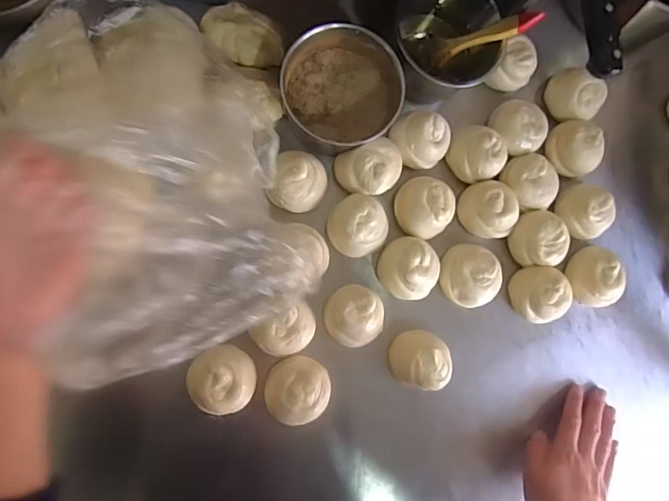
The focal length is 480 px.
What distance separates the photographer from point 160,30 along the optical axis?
0.520 meters

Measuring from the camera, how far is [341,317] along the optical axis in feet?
1.766

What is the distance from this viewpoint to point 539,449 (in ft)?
1.929

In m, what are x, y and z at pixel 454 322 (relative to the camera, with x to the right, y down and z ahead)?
(0.145, 0.088, 0.594)

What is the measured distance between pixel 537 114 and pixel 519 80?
50mm

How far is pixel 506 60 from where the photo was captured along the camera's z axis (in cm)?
61.1

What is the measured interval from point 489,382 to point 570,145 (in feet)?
1.029

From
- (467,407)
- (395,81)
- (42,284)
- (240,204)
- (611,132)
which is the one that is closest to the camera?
(42,284)

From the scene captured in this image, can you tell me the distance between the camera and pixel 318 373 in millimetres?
533

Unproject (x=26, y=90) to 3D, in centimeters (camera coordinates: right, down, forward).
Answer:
(-32.5, -16.9, 49.6)

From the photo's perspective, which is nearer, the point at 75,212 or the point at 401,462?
the point at 75,212

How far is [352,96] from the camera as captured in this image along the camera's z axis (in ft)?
1.889

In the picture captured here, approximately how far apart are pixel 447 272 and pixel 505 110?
22.4cm

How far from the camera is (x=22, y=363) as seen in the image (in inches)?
12.46

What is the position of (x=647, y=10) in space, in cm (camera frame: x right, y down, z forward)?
(38.9, -29.9, 62.2)

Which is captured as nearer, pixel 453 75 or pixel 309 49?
pixel 309 49

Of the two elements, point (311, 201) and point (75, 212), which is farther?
point (311, 201)

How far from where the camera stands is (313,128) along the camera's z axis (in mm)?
567

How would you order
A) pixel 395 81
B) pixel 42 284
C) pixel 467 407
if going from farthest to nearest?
1. pixel 467 407
2. pixel 395 81
3. pixel 42 284

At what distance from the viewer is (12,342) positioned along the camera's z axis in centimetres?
30.6

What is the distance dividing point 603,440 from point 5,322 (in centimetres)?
64.4

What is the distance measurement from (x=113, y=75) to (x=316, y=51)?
227 millimetres

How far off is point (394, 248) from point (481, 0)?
0.991ft
